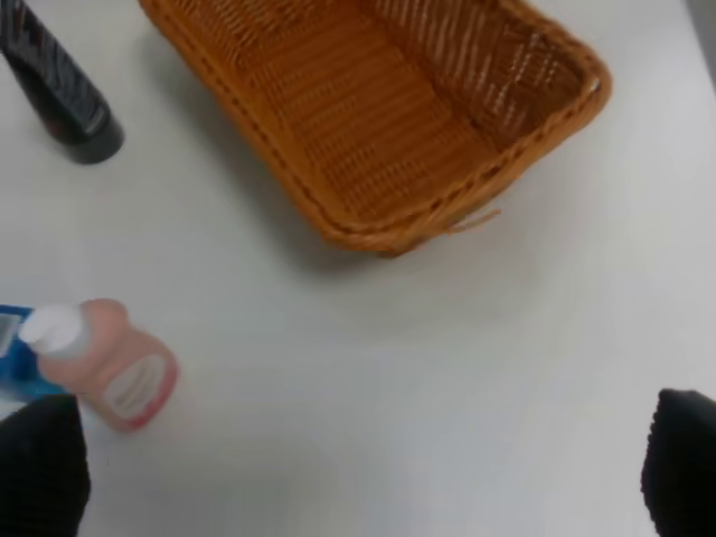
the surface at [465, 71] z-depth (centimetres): 47.2
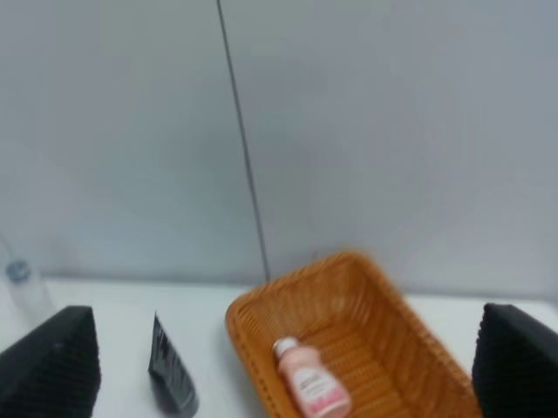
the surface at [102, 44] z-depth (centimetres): 51.7
